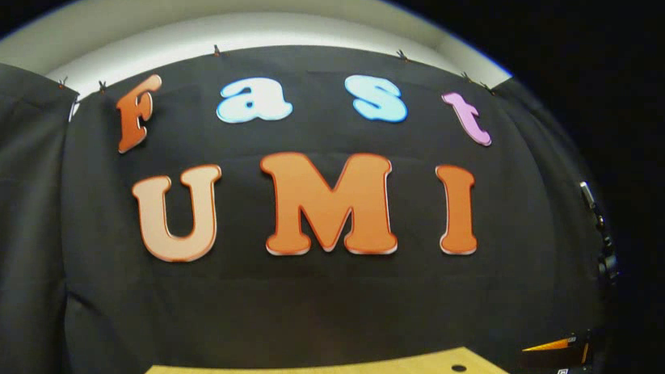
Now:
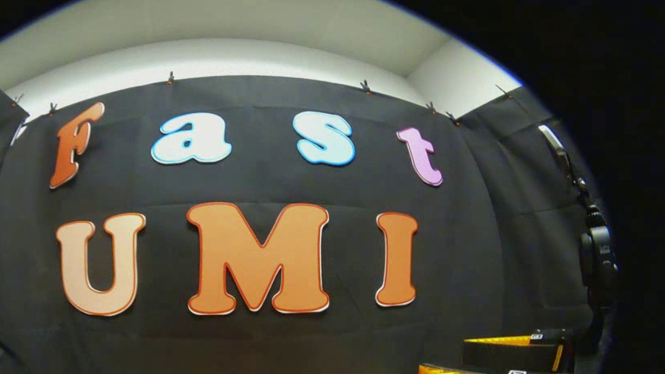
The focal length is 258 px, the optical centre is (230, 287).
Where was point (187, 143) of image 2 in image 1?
[249, 104]
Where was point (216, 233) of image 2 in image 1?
[289, 179]
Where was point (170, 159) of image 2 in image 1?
[236, 118]
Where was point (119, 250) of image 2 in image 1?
[198, 199]
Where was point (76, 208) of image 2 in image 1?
[148, 167]
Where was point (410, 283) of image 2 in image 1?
[471, 233]
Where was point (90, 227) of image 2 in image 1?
[166, 181]
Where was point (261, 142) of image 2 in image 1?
[319, 102]
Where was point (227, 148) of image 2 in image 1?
[288, 107]
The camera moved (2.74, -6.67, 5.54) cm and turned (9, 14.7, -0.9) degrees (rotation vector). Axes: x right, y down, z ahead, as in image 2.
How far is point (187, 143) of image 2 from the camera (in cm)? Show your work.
Match in image 1: (249, 104)
Lens distortion: too large to triangulate
Depth by eye ≈ 70.4 cm
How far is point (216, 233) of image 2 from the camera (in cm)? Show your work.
Match in image 1: (289, 179)
Lens distortion: too large to triangulate
Depth by eye ≈ 65.2 cm
